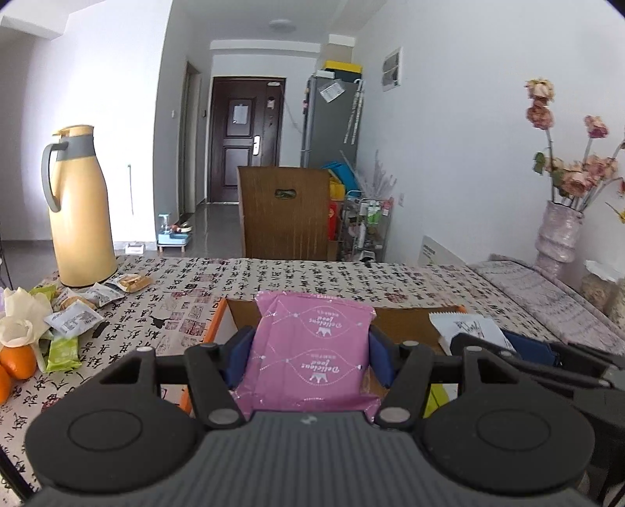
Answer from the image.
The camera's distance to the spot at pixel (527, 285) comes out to sixty centimetres.
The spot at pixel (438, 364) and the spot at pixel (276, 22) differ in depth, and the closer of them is the spot at pixel (438, 364).
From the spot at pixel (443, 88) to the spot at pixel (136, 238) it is two hundred seventy-eight centimetres.
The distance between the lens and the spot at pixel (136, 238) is two hundred forty-six centimetres.
